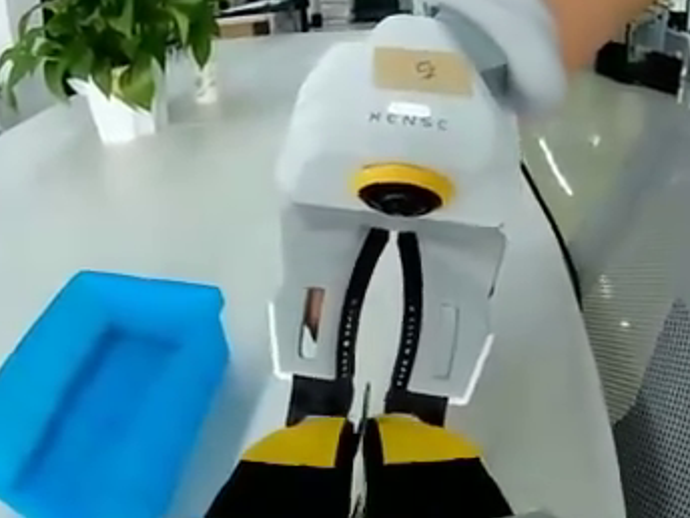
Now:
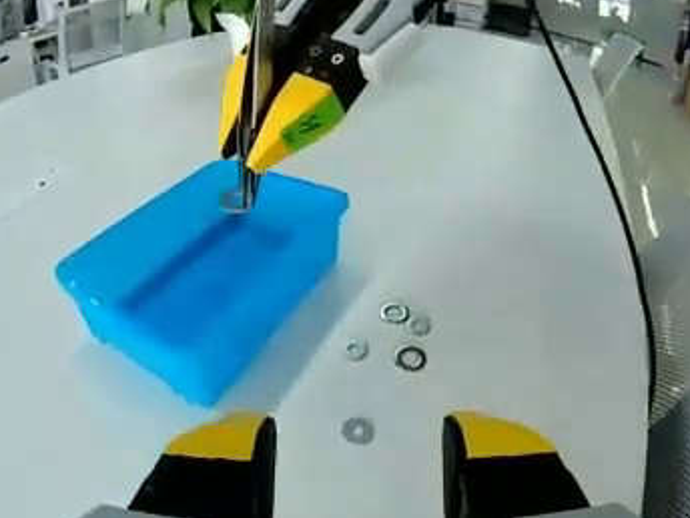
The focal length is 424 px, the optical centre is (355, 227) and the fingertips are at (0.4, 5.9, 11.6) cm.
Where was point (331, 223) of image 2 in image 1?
[212, 323]
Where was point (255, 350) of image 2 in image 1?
[167, 491]
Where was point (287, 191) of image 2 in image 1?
[158, 296]
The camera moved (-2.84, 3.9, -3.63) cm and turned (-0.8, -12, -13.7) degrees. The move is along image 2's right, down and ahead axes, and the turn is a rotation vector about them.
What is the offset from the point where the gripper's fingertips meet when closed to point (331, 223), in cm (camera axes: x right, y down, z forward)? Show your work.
Same point in image 1: (212, 323)
Lens distortion: small
Corrected for the turn = (212, 323) rotated by (0.8, 12, 13.7) degrees = (288, 288)
Shift in y = 288 − 223 = 65 px
Pixels from centre = 288 − 227 = 61 px
Depth = (focal length × move down − pixels from centre × move ahead) / shift = (424 × 3.9 − 61 × (-3.63)) / 65 = (1653.6 − (-221.43)) / 65 = 1875.03 / 65 = 28.8 cm
Right of the camera = (x − centre x) × depth / focal length = (331 − 355) × 28.8 / 424 = -1.6 cm
Down from the camera = (y − centre y) × depth / focal length = (223 − 227) × 28.8 / 424 = -0.3 cm
Offset = (right, down, depth) − fingertips = (-1.6, -0.3, 28.8) − (0.4, 5.9, 11.6) = (-2.0, -6.2, 17.2) cm
Between the fingers? no
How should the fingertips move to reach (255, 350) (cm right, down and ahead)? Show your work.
Same point in image 1: (167, 491)
Lens distortion: too large to triangulate
Depth ≈ 22.8 cm
Right of the camera ≈ -5.6 cm
Down from the camera ≈ 6.9 cm
Offset = (right, down, depth) − fingertips = (-5.6, 6.9, 22.8) − (0.4, 5.9, 11.6) = (-6.0, 1.0, 11.2) cm
Between the fingers? no
